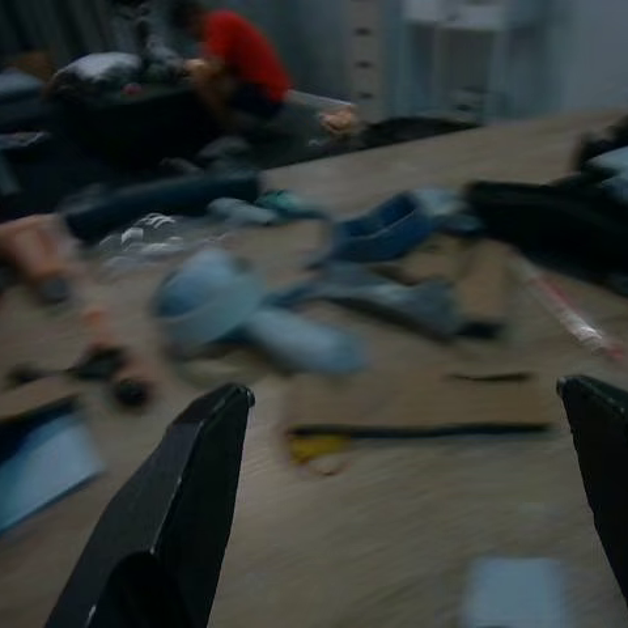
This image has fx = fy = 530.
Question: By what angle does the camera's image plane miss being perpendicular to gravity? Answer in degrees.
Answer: 54

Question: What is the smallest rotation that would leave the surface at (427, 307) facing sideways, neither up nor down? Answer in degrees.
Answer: 14

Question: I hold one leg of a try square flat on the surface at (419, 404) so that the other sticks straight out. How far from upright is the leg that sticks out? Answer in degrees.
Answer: 5

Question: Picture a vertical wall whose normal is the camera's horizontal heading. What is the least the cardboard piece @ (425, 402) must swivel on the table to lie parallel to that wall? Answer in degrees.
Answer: 3

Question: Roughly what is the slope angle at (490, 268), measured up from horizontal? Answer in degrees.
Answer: 2

